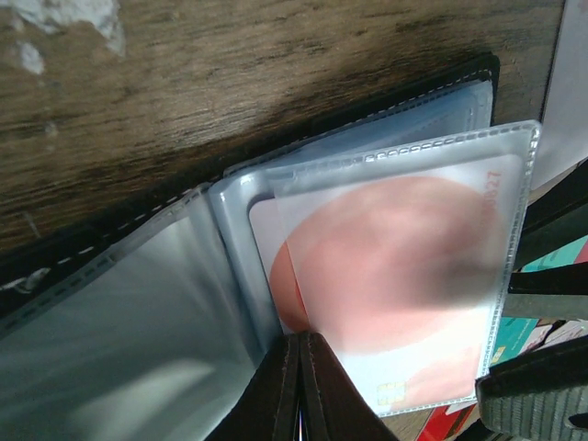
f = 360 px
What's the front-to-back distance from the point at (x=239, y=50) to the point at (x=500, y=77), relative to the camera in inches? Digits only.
1.5

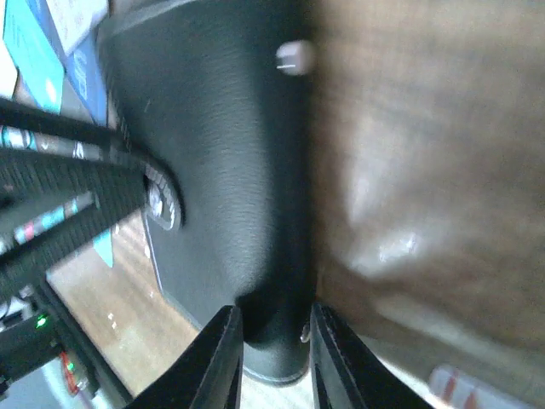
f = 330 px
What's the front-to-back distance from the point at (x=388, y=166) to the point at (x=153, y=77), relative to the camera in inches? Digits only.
0.8

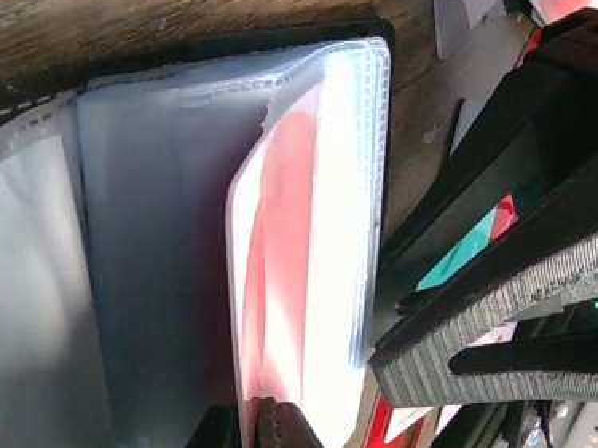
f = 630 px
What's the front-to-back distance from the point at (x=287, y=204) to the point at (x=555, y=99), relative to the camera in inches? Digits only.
1.8

